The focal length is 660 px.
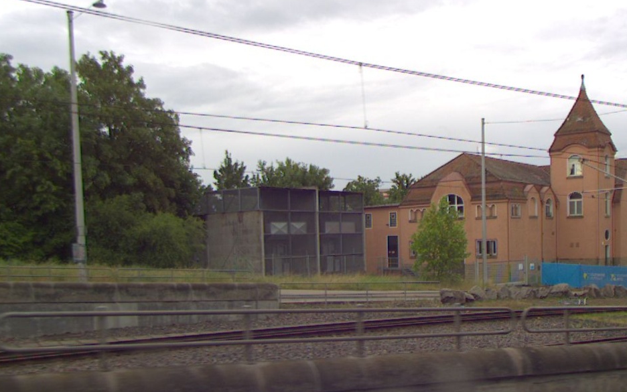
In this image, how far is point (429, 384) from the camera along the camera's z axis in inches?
236

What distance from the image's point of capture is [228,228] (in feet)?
168

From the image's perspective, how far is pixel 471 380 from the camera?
244 inches

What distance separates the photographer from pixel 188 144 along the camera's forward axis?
5102 cm

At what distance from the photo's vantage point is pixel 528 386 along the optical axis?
646 centimetres

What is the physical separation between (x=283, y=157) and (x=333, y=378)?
65.6m

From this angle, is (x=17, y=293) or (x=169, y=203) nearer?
(x=17, y=293)

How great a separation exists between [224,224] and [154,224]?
10.7m

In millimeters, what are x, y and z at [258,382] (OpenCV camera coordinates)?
(-429, 1414, 5127)

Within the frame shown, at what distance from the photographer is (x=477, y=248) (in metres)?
58.8

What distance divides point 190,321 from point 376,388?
16.4m

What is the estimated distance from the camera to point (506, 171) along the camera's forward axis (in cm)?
6077

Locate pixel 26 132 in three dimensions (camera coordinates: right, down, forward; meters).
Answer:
(-17.82, -3.71, 42.55)

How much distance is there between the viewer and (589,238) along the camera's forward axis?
63.6 meters

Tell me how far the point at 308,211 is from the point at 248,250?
6.91 metres

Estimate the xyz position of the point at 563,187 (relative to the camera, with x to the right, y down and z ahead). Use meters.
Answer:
(25.08, -0.83, 65.53)

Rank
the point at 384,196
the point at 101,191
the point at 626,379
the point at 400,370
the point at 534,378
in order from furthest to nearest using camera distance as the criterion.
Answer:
1. the point at 384,196
2. the point at 101,191
3. the point at 626,379
4. the point at 534,378
5. the point at 400,370

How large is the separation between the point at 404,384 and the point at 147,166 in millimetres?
42666

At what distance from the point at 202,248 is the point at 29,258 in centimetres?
1869

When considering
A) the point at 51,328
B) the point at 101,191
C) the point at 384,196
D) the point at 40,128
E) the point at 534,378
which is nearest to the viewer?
the point at 534,378

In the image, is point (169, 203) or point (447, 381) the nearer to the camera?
point (447, 381)

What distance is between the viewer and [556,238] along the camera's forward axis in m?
65.7

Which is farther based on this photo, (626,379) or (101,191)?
(101,191)
